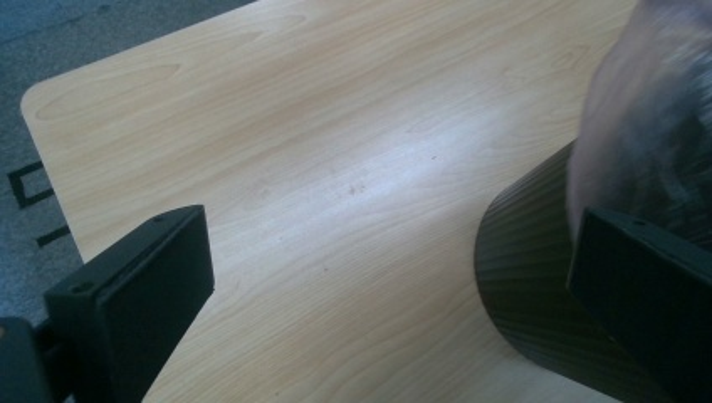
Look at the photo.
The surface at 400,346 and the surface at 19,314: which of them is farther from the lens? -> the surface at 19,314
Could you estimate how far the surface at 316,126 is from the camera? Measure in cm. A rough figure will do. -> about 37 centimetres
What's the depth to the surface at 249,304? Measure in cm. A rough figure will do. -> about 32 centimetres
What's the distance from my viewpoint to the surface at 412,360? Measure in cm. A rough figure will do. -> about 32 centimetres
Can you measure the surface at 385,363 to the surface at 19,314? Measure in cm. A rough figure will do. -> about 99 centimetres
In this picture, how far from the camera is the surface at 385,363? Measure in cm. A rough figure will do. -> about 32 centimetres
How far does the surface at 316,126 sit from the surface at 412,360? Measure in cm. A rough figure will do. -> about 24 centimetres
